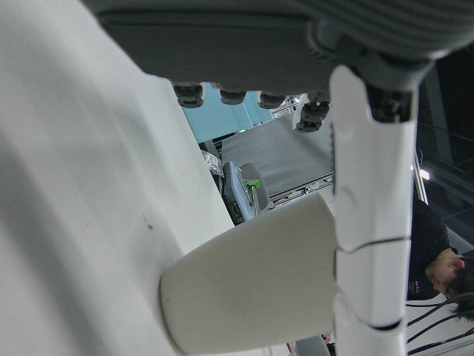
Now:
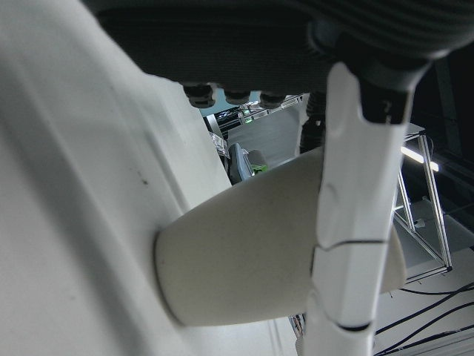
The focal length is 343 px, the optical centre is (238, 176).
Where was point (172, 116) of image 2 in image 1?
[171, 153]
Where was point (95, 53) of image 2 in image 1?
[106, 114]
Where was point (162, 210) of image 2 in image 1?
[165, 249]
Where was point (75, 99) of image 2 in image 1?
[93, 164]
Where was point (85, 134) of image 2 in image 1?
[102, 195]
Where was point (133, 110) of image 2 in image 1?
[138, 159]
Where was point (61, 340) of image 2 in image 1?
out of view
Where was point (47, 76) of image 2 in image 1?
[72, 150]
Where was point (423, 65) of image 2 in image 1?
on the gripper
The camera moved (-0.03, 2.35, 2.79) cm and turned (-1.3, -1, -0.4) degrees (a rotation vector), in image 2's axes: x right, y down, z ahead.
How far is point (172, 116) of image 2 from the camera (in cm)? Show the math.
Match in image 1: (171, 153)
Lens distortion: small
With the camera's turn undone = (171, 153) rotated by (1.3, 1, 0.4) degrees = (177, 145)
Disparity in y = 145 - 116 = 29 px
Pixels from centre = 145 - 176 = -31 px
Depth = (focal length * move down - pixels from centre * move ahead) / disparity = (343 * 2.35 - (-31) * 2.79) / 29 = (806.05 - (-86.49)) / 29 = 892.54 / 29 = 30.8 cm
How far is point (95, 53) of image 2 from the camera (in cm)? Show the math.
Match in image 1: (106, 114)
Lens distortion: small
With the camera's turn undone = (106, 114) rotated by (1.3, 1, 0.4) degrees = (113, 105)
Disparity in y = 105 - 53 = 52 px
Pixels from centre = 105 - 176 = -71 px
Depth = (focal length * move down - pixels from centre * move ahead) / disparity = (343 * 2.35 - (-71) * 2.79) / 52 = (806.05 - (-198.09)) / 52 = 1004.14 / 52 = 19.3 cm
